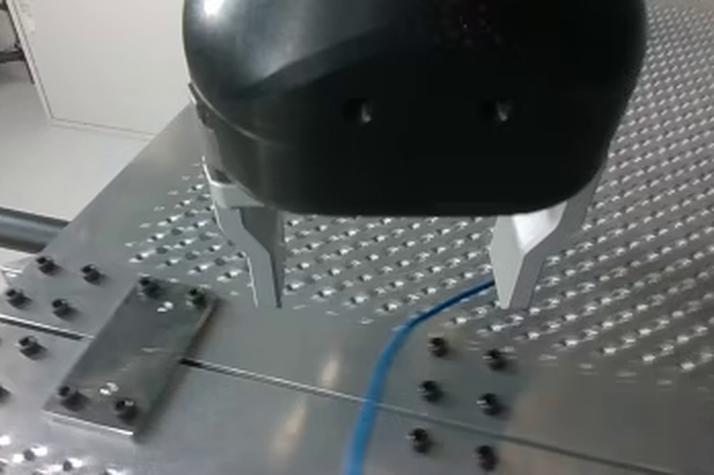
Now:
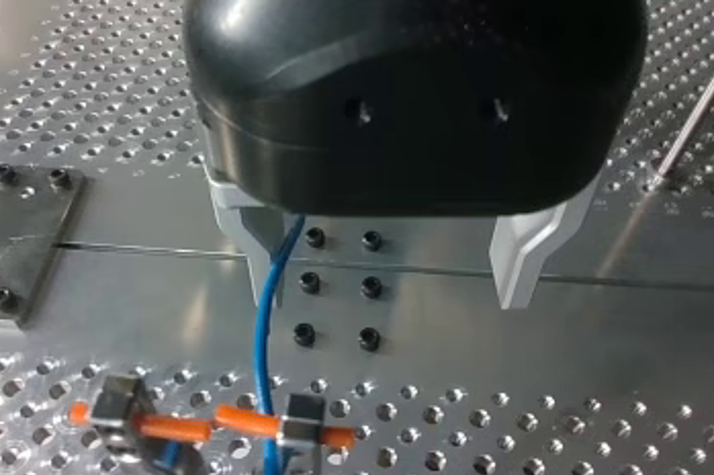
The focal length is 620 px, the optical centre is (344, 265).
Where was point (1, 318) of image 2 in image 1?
[119, 428]
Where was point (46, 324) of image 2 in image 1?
[158, 440]
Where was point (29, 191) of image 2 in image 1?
[167, 305]
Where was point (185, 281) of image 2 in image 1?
[294, 417]
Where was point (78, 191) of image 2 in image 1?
[211, 311]
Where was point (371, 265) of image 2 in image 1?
[485, 430]
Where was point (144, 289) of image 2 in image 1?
[253, 419]
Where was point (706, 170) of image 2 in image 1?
out of view
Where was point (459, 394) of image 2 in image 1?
out of view
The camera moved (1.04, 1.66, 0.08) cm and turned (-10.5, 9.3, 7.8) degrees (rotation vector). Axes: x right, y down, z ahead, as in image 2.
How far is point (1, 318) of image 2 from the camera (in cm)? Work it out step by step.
Same point in image 1: (119, 428)
Lens distortion: small
With the camera's turn undone = (119, 428) rotated by (10.5, -9.3, -7.8) degrees = (26, 355)
Disparity in y = 355 - 318 = 37 px
Pixels from centre = 355 - 265 = 90 px
Depth = (focal length * move down - pixels from centre * move ahead) / disparity = (620 * 1.66 - 90 * 0.08) / 37 = (1029.2 - 7.2) / 37 = 1022 / 37 = 27.6 cm
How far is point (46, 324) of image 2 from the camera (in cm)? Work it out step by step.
Same point in image 1: (158, 440)
Lens distortion: small
With the camera's turn undone = (158, 440) rotated by (10.5, -9.3, -7.8) degrees = (71, 360)
Disparity in y = 360 - 324 = 36 px
Pixels from centre = 360 - 265 = 95 px
Depth = (focal length * move down - pixels from centre * move ahead) / disparity = (620 * 1.66 - 95 * 0.08) / 36 = (1029.2 - 7.6) / 36 = 1021.6 / 36 = 28.4 cm
